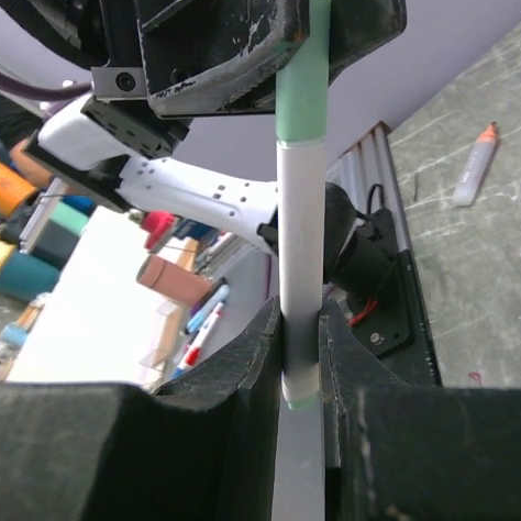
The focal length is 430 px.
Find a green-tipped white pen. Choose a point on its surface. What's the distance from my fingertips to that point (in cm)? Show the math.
Where the fingertips would meet: at (301, 308), depth ~ 14.9 cm
Green-tipped white pen: at (302, 80), depth ~ 9.5 cm
Forward = object depth - fingertip depth = 9.5 - 14.9 = -5.4 cm
Right of the fingertips ~ 0.2 cm
Down from the fingertips ~ -5.7 cm
Distance = sqrt(forward**2 + right**2 + down**2) = sqrt((-5.4)**2 + 0.2**2 + (-5.7)**2) = 7.9 cm
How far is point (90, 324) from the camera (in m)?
2.23
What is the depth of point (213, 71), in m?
0.11
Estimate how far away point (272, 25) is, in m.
0.08
